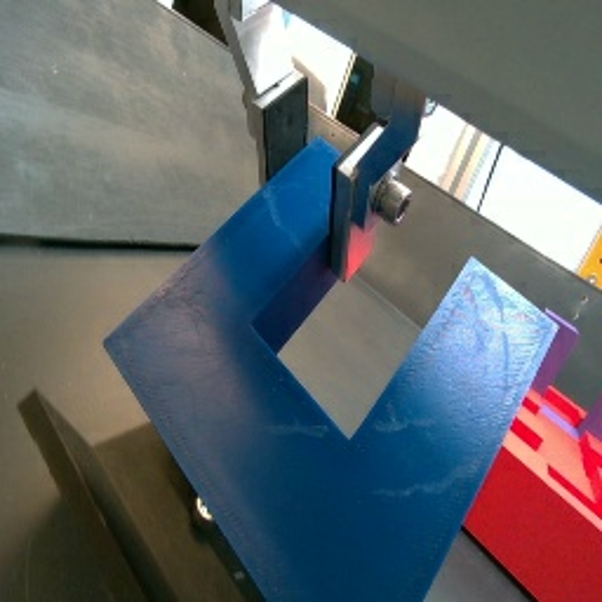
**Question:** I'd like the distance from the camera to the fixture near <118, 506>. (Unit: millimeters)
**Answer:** 139 millimeters, roughly.

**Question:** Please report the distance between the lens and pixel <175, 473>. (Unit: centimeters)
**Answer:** It's about 16.3 centimeters away.

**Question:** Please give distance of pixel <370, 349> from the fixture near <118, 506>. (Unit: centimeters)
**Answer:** 29.8 centimeters or so.

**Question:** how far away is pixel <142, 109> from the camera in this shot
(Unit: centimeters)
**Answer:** It's 34.1 centimeters away.

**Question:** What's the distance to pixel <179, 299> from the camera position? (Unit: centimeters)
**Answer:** It's roughly 16.8 centimeters from the lens.

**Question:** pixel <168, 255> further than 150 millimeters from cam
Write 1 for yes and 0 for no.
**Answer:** 1

